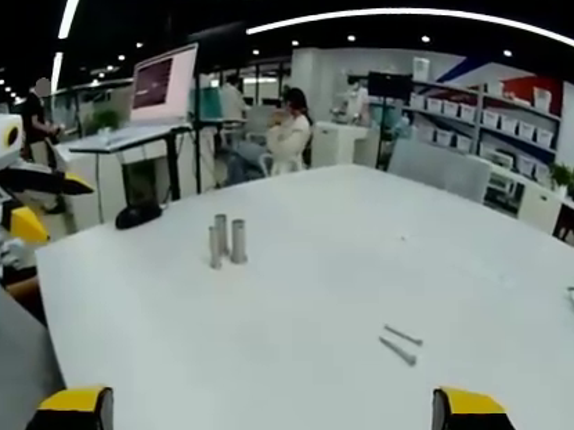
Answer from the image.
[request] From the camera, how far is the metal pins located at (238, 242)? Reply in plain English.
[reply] Looks like 425 millimetres.
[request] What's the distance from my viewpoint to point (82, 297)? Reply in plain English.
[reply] That's 318 millimetres.
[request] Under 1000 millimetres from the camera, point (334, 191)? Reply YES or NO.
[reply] YES.
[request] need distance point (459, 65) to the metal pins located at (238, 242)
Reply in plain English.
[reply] Somewhere around 5866 millimetres.
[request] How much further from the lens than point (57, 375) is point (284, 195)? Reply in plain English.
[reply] The gap is 544 millimetres.
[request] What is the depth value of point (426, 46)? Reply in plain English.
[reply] The depth is 4512 millimetres.
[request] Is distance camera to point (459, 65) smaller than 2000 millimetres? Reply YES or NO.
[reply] NO.
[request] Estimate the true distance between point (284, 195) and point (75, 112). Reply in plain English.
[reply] The distance is about 4872 millimetres.
